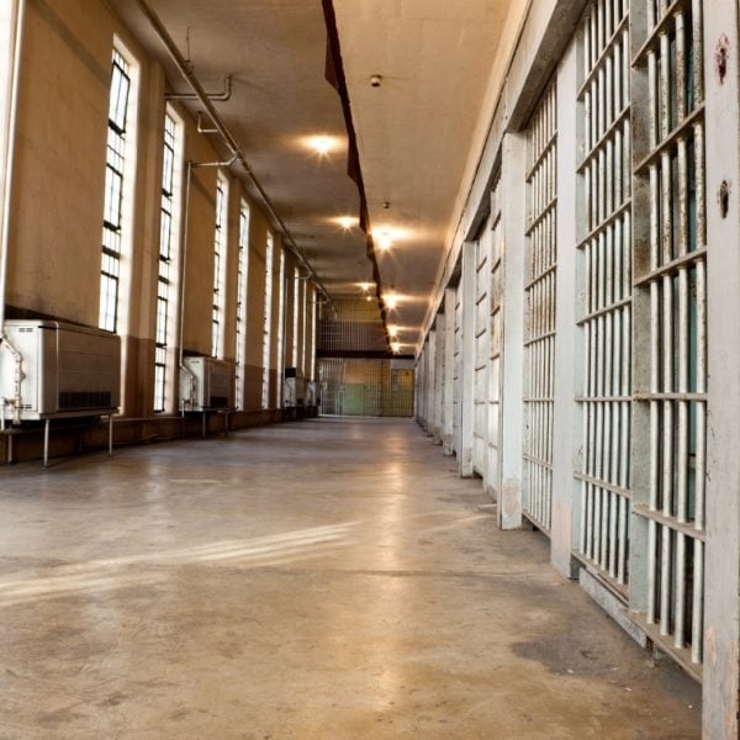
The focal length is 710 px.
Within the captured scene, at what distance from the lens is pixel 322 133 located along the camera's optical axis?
18.9 meters

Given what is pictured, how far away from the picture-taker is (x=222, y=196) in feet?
70.3

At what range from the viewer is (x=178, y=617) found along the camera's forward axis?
3350mm

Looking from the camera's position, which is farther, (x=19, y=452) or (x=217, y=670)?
(x=19, y=452)

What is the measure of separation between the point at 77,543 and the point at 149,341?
10508mm

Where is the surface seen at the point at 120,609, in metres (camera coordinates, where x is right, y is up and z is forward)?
(-1.20, -1.16, 3.44)

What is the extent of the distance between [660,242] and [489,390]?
5.56 metres

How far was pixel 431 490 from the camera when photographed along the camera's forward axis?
334 inches

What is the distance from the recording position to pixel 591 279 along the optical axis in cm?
414

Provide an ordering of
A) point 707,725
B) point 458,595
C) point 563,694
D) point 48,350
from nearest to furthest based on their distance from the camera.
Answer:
point 707,725
point 563,694
point 458,595
point 48,350

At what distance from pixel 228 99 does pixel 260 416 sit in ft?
44.0

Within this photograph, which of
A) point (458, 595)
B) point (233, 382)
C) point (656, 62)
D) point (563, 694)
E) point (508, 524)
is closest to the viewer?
point (563, 694)

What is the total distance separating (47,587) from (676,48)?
393cm

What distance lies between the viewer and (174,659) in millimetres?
2818

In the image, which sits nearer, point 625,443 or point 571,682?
point 571,682

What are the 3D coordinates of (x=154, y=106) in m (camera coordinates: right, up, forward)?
(-4.52, 5.53, 15.01)

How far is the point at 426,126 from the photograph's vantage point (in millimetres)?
8852

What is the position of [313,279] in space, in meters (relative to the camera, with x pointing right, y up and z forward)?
(-3.00, 4.85, 38.22)

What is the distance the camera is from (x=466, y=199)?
10.5 m

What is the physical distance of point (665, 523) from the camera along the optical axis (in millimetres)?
2738

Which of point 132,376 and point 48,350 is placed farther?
point 132,376

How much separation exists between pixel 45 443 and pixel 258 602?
747 centimetres

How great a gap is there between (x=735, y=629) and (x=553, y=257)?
360 cm
